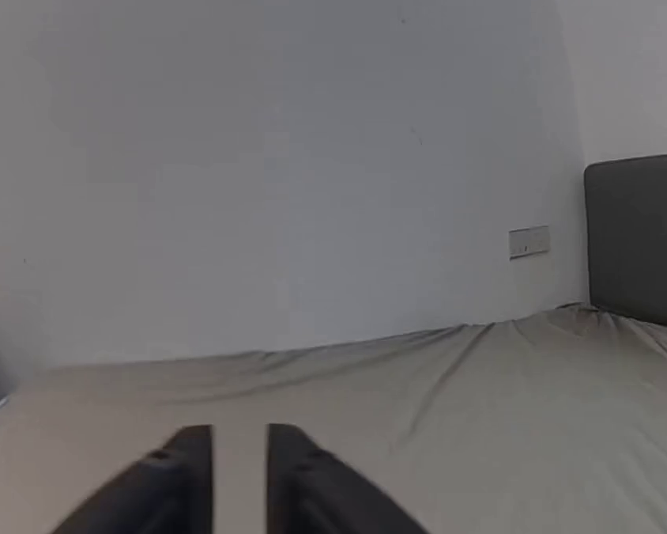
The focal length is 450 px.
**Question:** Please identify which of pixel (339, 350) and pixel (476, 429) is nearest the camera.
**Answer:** Pixel (476, 429)

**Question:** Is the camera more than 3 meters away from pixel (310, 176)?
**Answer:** No

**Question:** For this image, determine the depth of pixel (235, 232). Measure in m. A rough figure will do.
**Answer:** Roughly 1.4 meters

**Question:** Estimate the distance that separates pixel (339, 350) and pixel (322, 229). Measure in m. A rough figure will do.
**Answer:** Roughly 0.4 meters

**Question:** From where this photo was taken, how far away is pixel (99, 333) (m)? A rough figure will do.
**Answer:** Roughly 1.3 meters

